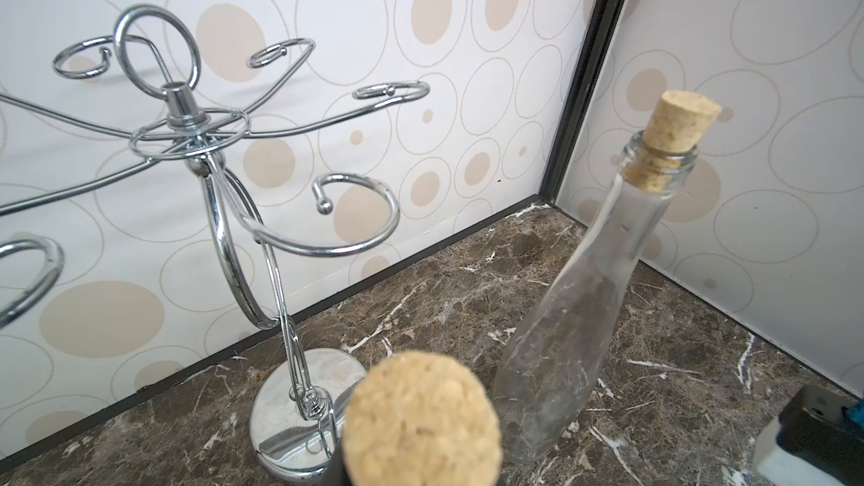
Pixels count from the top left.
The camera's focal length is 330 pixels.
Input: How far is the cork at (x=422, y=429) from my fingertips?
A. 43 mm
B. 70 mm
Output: A. 43 mm
